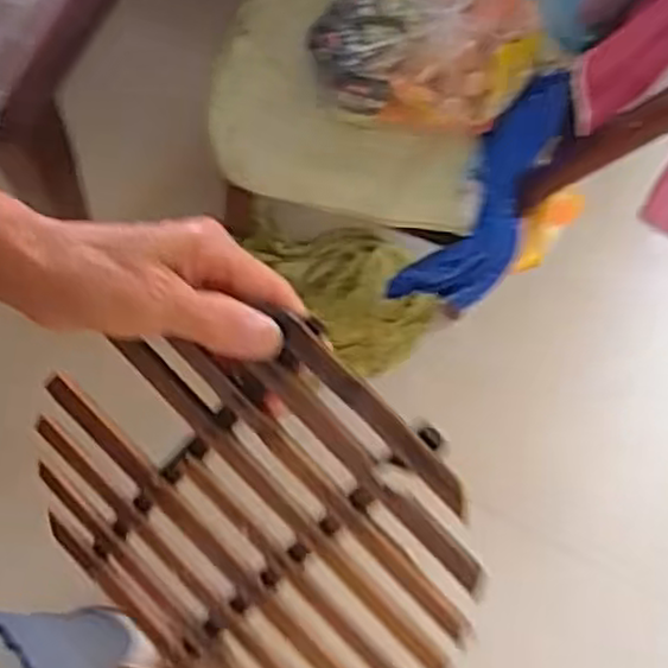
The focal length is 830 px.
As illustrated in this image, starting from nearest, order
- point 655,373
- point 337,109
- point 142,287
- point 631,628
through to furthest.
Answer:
point 142,287 → point 337,109 → point 631,628 → point 655,373

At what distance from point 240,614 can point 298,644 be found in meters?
0.036

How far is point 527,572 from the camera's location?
1497mm

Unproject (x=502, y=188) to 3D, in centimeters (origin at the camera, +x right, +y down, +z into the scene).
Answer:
(20.5, -18.4, 105.8)

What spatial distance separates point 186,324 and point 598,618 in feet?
4.262

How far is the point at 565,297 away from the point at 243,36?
86.4 cm

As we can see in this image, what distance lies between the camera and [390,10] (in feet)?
3.418

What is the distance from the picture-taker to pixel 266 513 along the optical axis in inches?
17.25

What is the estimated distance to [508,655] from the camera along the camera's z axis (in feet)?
4.780

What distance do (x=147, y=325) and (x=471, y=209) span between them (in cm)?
78.3

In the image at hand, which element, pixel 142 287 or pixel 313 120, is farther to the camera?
pixel 313 120

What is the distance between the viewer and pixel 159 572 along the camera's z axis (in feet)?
1.595

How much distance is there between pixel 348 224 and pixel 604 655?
84.4cm

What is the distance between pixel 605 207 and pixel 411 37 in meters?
0.783

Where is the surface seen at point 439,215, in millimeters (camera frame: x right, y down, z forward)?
(133, -157, 1100)

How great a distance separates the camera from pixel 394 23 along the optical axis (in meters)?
1.036

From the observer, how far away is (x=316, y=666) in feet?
1.531

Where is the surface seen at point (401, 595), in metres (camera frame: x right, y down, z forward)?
(0.031, 0.128, 0.425)

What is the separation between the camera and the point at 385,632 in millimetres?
442

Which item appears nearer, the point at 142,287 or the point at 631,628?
the point at 142,287

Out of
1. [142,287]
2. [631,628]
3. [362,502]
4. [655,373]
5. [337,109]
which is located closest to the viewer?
[142,287]

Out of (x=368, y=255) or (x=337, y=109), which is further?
(x=368, y=255)

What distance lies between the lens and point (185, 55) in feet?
5.341
